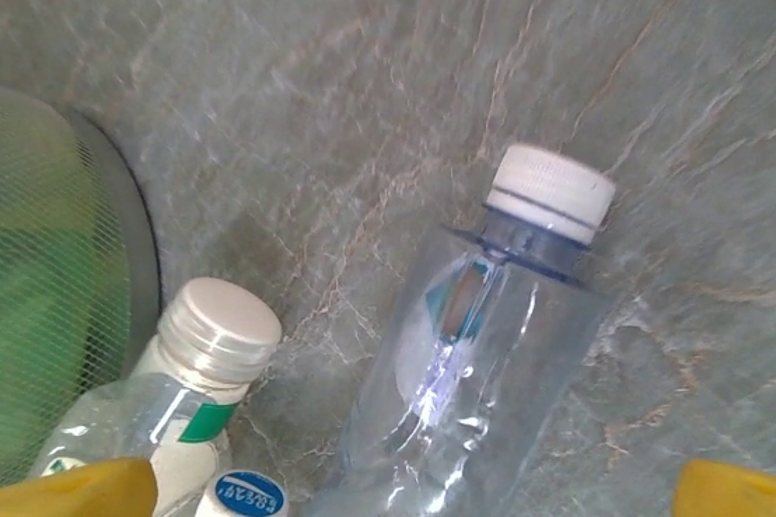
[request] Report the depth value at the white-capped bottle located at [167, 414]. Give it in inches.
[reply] ~8 in
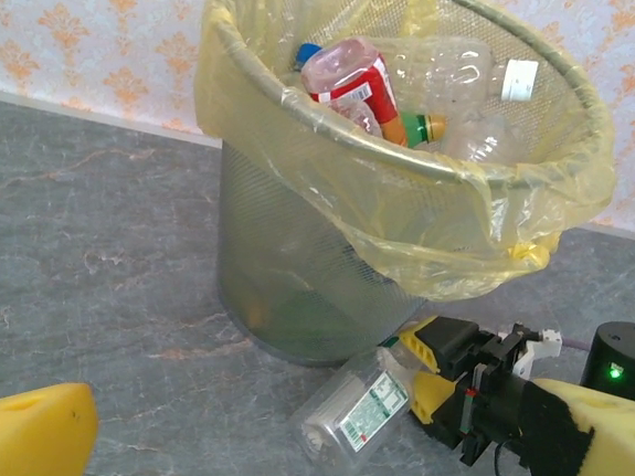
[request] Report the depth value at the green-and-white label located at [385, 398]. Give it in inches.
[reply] ~15 in
